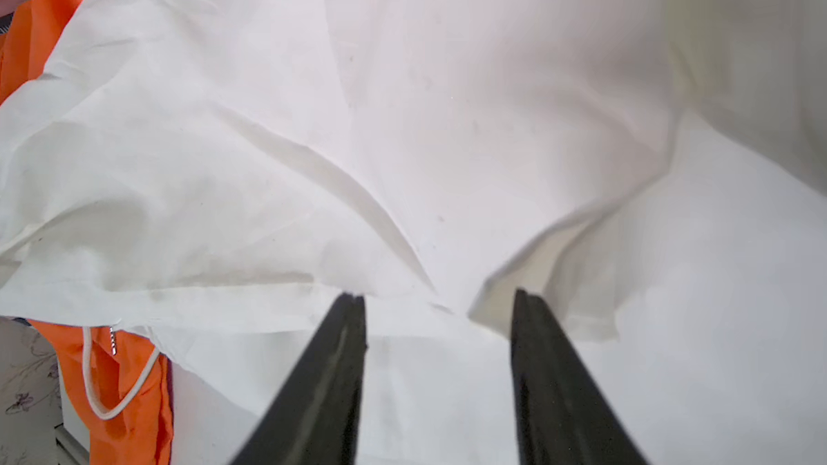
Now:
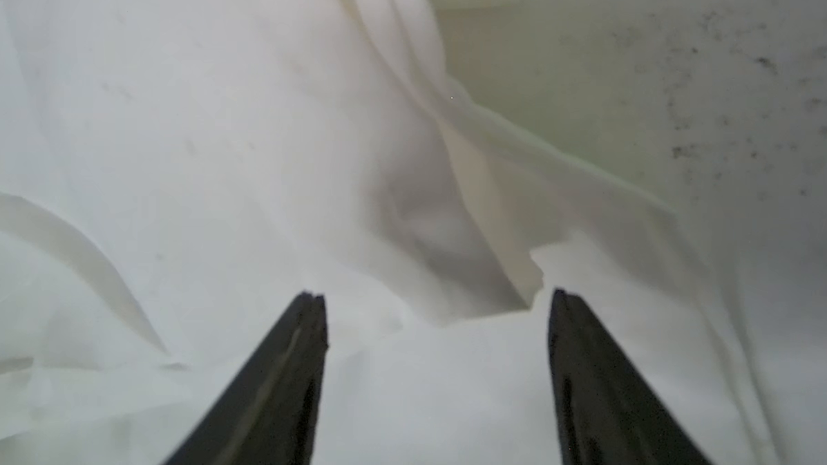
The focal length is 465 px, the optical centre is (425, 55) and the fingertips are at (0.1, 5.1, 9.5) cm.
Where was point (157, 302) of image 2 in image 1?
[433, 254]
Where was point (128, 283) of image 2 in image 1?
[402, 231]
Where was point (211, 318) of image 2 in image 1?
[470, 277]
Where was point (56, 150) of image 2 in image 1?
[348, 119]
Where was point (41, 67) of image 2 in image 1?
[355, 51]
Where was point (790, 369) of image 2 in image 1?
out of view
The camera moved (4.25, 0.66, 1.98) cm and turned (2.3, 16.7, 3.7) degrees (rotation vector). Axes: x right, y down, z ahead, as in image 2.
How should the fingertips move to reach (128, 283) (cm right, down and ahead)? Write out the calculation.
Match in image 1: (402, 231)
Lens distortion: small
With the camera's turn undone = (402, 231) rotated by (-2.3, -16.7, -3.7) degrees = (272, 269)
Shift in x = 272 − 128 = 144 px
Pixels from centre = 272 − 425 = -153 px
Depth = (focal length × move right − pixels from centre × move ahead) / shift = (465 × 4.25 − (-153) × 1.98) / 144 = (1976.25 − (-302.94)) / 144 = 2279.19 / 144 = 15.8 cm
Right of the camera ≈ -10.1 cm
Down from the camera ≈ 7.2 cm
From the fingertips = (right, down, depth) − fingertips = (-10.1, 7.2, 15.8) − (0.1, 5.1, 9.5) = (-10.2, 2.1, 6.3) cm
Is that point where the fingertips would close? no
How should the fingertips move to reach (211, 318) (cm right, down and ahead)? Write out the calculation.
Match in image 1: (470, 277)
Lens distortion: small
With the camera's turn undone = (470, 277) rotated by (-2.3, -16.7, -3.7) degrees = (348, 304)
Shift in x = 348 − 211 = 137 px
Pixels from centre = 348 − 425 = -77 px
Depth = (focal length × move right − pixels from centre × move ahead) / shift = (465 × 4.25 − (-77) × 1.98) / 137 = (1976.25 − (-152.46)) / 137 = 2128.71 / 137 = 15.5 cm
Right of the camera ≈ -7.2 cm
Down from the camera ≈ 8.2 cm
From the fingertips = (right, down, depth) − fingertips = (-7.2, 8.2, 15.5) − (0.1, 5.1, 9.5) = (-7.3, 3.1, 6.0) cm
Is that point where the fingertips would close? no
